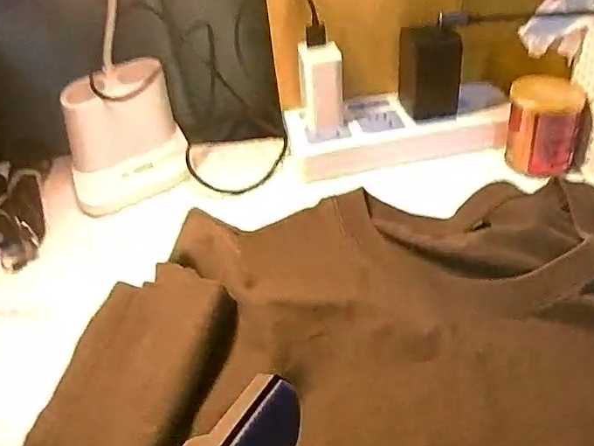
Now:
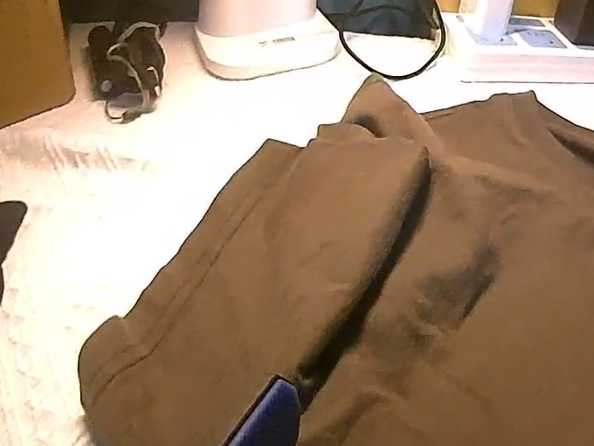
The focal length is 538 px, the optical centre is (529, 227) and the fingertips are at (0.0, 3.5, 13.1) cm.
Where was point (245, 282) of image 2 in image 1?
[97, 420]
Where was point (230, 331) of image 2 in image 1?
out of view
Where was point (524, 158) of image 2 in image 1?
[340, 268]
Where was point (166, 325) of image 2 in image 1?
out of view
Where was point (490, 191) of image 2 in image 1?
[291, 315]
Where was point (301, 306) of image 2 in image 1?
[131, 443]
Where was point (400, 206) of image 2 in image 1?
[199, 346]
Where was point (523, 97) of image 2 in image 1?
[351, 196]
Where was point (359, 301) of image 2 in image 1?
[170, 438]
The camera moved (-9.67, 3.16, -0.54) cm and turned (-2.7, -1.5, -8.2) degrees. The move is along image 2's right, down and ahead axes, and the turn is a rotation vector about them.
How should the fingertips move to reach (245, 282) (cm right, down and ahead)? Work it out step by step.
Match in image 1: (97, 420)
Lens distortion: too large to triangulate
Depth by eye ≈ 19.3 cm
Right of the camera ≈ -11.4 cm
Down from the camera ≈ 2.2 cm
Offset = (right, down, depth) − fingertips = (-11.4, 2.2, 19.3) − (0.0, 3.5, 13.1) = (-11.4, -1.3, 6.2) cm
Would the fingertips close on that exact spot? no
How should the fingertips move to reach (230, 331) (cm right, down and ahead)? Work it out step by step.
Match in image 1: out of view, so can't triangulate
Depth by eye ≈ 17.5 cm
Right of the camera ≈ -11.1 cm
Down from the camera ≈ 3.9 cm
Offset = (right, down, depth) − fingertips = (-11.1, 3.9, 17.5) − (0.0, 3.5, 13.1) = (-11.1, 0.4, 4.4) cm
Would the fingertips close on that exact spot? no
